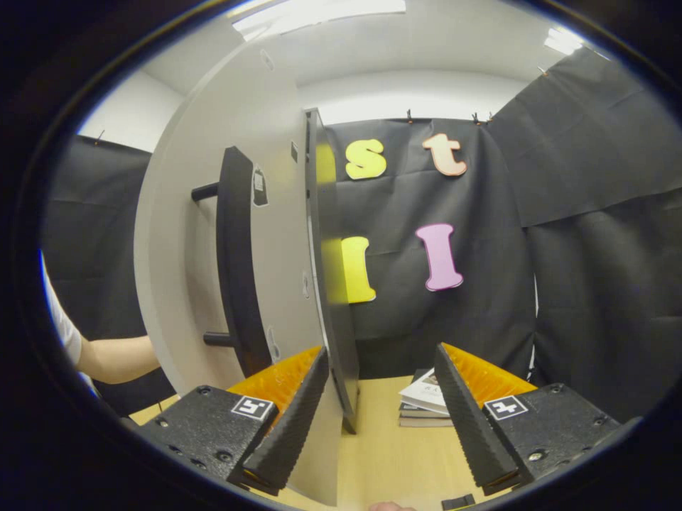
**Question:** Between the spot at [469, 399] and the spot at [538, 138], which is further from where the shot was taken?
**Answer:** the spot at [538, 138]

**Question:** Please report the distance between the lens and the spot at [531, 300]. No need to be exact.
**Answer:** 33 centimeters

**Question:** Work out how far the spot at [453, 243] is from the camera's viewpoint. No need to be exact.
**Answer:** 37 centimeters

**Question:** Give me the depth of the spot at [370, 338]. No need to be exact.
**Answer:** 40 centimeters

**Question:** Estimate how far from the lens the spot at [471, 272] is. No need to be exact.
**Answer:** 36 centimeters

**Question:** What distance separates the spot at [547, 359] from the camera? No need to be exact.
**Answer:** 27 centimeters

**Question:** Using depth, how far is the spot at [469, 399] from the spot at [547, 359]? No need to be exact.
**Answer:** 47 centimeters

